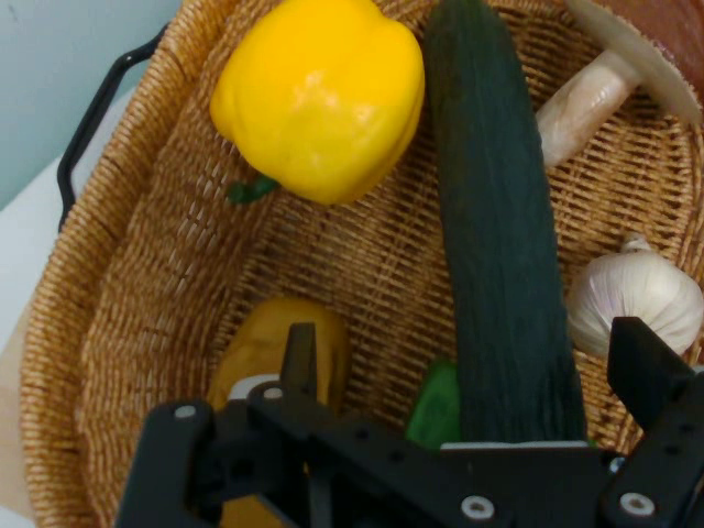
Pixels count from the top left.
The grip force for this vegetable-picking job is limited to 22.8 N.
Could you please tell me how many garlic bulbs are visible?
There is one garlic bulb visible.
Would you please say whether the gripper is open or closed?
The gripper is open.
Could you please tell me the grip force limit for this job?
The grip force limit is 22.8 N.
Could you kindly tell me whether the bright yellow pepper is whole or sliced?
The bright yellow pepper is whole.
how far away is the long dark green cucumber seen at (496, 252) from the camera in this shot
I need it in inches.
8.5 inches
